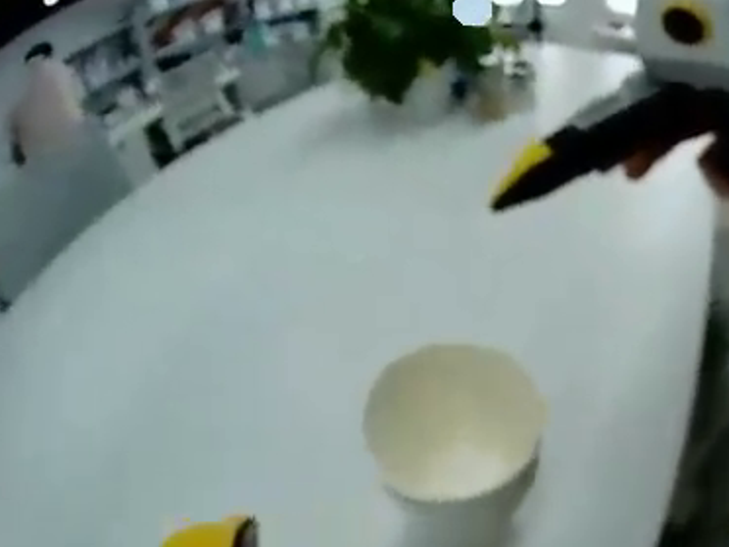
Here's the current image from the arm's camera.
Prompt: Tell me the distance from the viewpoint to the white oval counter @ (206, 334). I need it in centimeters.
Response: 42.4 cm.

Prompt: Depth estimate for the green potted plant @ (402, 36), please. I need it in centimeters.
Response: 64.2 cm.

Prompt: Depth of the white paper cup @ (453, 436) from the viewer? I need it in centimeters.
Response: 14.8 cm.

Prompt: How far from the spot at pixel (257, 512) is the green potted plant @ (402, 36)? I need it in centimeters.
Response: 70.1 cm.

